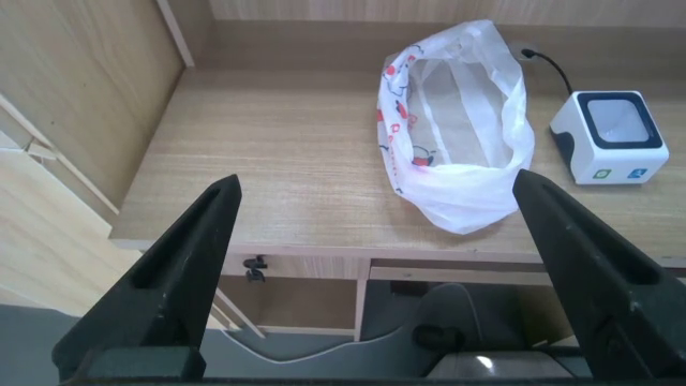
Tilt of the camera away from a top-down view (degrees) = 34
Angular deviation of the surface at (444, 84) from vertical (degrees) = 86
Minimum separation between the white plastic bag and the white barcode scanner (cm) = 4.0
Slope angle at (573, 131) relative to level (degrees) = 89
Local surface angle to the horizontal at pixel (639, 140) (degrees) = 2
